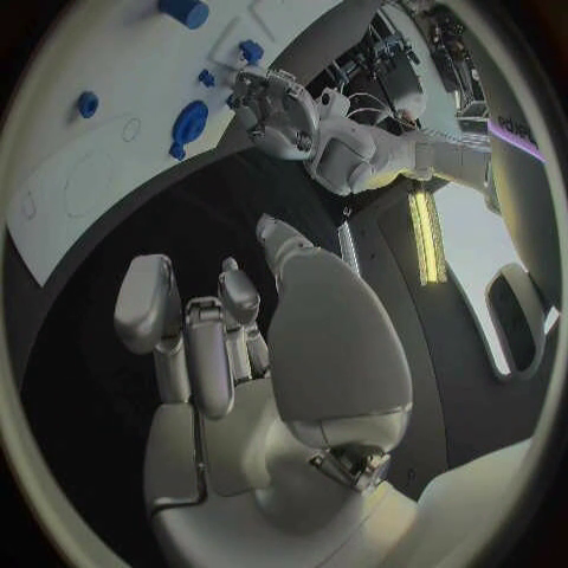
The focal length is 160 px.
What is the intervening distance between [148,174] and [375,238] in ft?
8.000

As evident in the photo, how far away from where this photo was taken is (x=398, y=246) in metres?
1.621

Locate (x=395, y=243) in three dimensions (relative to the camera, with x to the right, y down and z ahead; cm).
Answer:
(145.4, -41.6, 166.3)

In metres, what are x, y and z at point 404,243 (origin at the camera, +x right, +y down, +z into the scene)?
(1.501, -0.401, 1.558)

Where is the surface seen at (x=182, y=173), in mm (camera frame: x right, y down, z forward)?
(-227, -209, 299)

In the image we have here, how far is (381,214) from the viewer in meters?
2.042

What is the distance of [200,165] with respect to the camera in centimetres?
35.3

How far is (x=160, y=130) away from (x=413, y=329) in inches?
72.91

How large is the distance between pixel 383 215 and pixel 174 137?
8.466 feet

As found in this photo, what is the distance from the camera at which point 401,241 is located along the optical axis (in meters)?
1.591

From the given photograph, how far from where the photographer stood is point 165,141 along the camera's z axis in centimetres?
16.0

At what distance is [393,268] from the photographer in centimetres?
159.1

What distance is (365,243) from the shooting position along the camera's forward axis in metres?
2.150

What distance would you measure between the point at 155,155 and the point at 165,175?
3.80 inches

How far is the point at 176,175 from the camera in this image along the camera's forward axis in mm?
283

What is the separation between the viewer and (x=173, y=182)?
288mm
